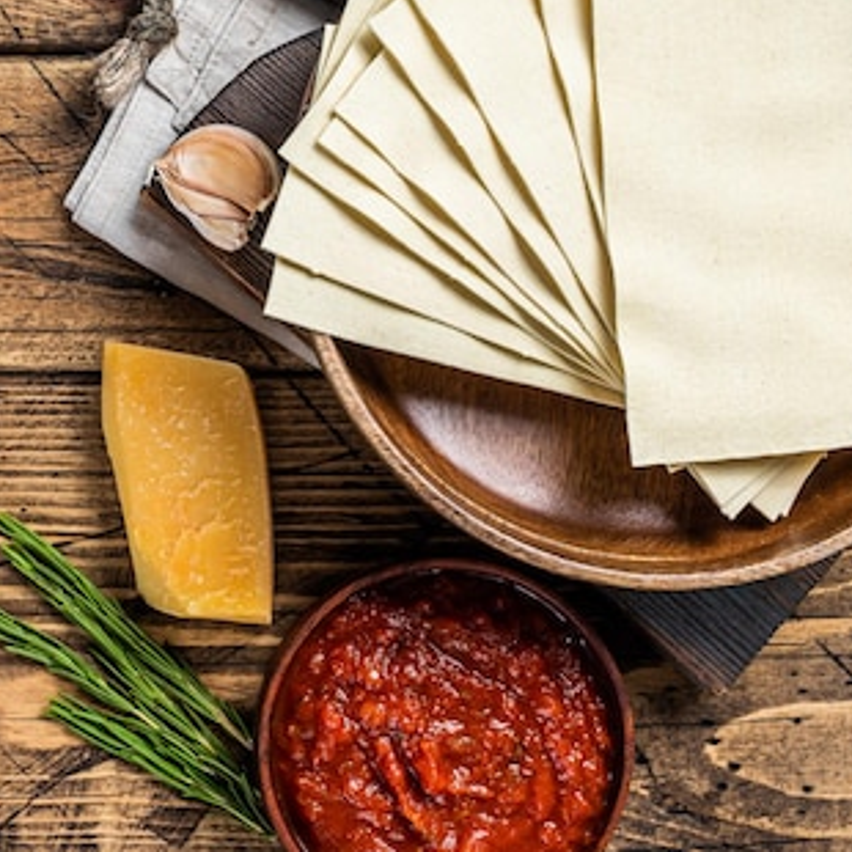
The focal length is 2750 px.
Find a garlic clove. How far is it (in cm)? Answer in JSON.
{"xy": [218, 182], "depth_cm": 75.3}
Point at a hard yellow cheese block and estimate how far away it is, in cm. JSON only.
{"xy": [191, 482], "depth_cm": 79.2}
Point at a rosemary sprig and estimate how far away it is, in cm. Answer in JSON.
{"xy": [125, 682], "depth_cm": 80.5}
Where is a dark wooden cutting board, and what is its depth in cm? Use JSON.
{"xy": [278, 105], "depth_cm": 76.2}
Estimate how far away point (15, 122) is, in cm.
81.0
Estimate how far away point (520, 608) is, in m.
0.775
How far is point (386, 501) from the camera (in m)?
0.808
